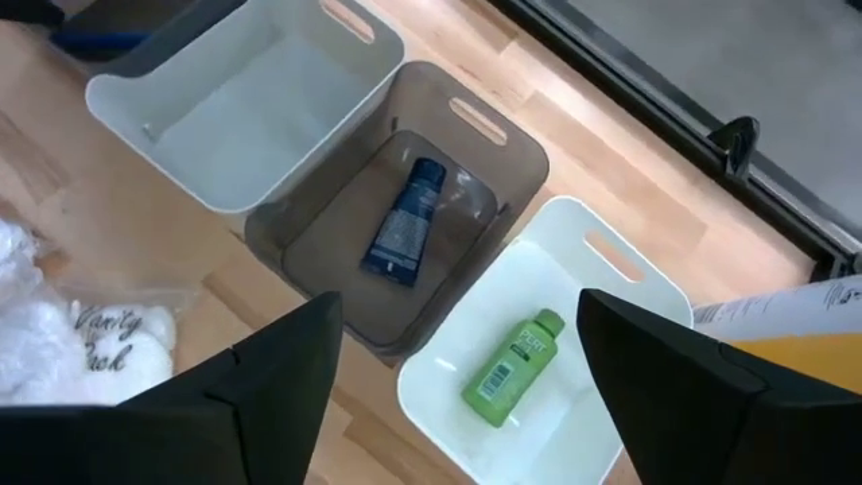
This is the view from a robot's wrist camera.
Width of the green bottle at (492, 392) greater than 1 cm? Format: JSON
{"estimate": true}
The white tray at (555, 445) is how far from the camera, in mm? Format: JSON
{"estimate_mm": 335}
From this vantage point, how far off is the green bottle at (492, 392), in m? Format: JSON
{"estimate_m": 0.321}
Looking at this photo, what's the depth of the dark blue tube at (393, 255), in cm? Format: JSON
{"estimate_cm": 35.6}
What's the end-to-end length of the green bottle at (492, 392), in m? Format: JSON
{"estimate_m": 0.099}
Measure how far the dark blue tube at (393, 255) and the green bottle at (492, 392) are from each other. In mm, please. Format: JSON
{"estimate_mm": 129}
